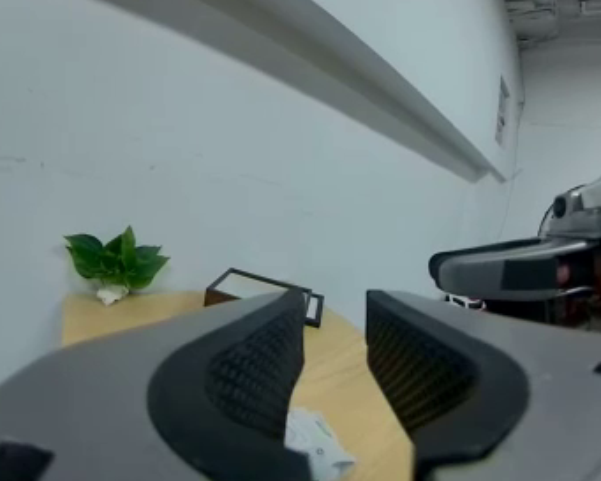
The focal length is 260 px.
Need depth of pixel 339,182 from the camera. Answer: It's roughly 911 millimetres from the lens.
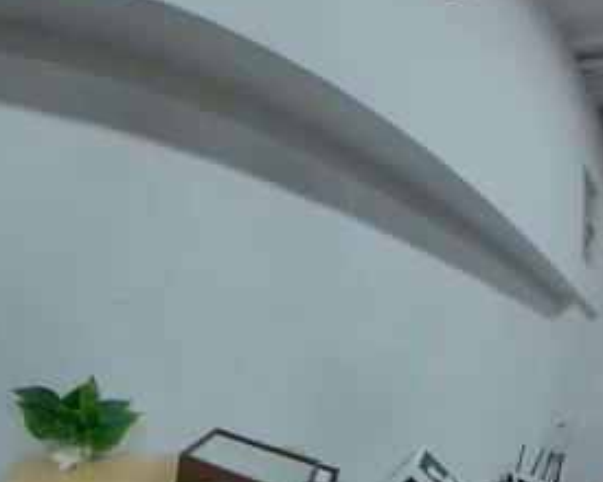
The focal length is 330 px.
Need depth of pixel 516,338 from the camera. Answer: It's roughly 1409 millimetres from the lens.
